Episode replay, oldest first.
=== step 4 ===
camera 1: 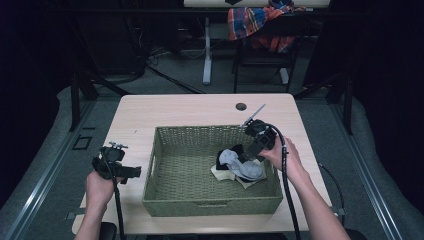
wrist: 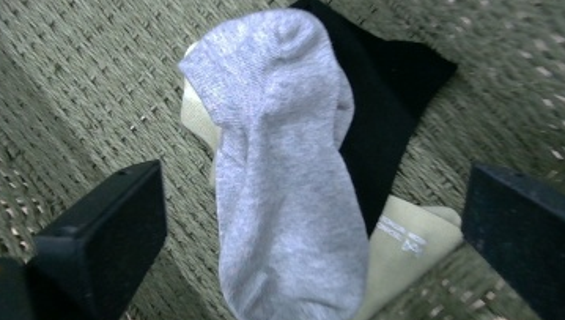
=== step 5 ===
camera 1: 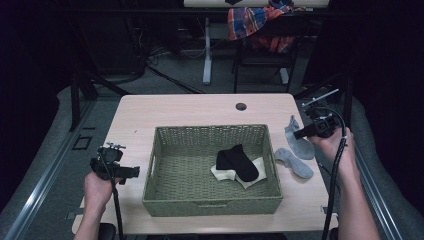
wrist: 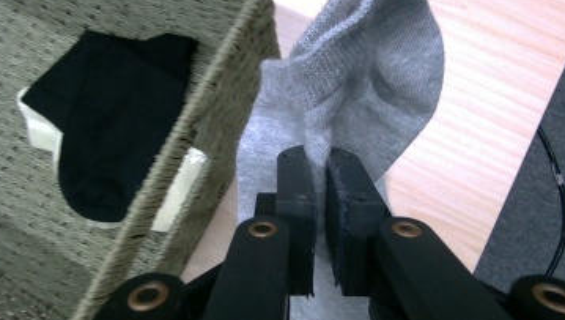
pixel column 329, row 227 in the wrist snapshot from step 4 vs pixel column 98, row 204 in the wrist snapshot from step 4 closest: Pixel column 98, row 204 in the wrist snapshot from step 4.
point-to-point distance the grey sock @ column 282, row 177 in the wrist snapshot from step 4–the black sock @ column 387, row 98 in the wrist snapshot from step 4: 7.7cm.
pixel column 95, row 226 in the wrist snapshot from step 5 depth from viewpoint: 27.6cm.
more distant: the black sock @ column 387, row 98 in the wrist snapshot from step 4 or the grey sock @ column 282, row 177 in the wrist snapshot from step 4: The black sock.
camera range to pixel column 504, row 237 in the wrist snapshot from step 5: 85.7cm.
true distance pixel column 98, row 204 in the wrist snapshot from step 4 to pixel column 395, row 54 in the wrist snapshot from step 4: 17.1cm.
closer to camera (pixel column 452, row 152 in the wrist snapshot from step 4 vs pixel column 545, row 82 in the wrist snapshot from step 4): Pixel column 545, row 82 in the wrist snapshot from step 4.
